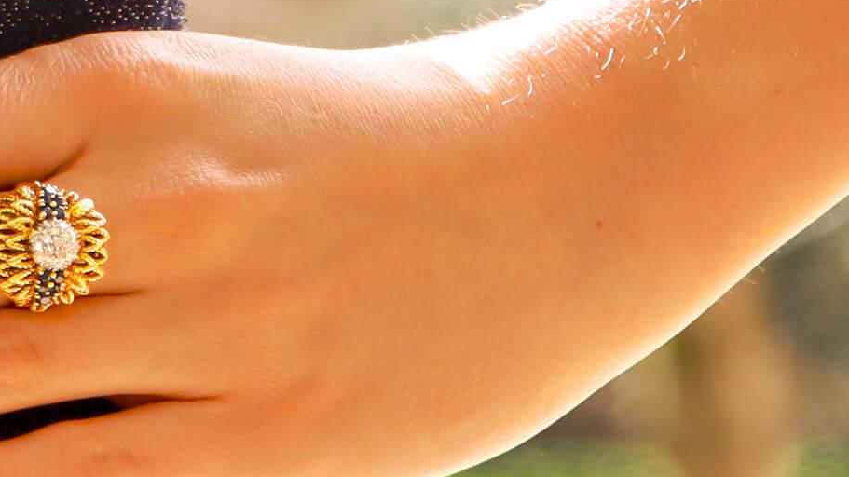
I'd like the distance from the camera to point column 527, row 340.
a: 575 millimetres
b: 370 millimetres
a
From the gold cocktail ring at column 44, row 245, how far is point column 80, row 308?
14 millimetres.
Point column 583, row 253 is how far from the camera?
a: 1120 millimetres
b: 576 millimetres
b
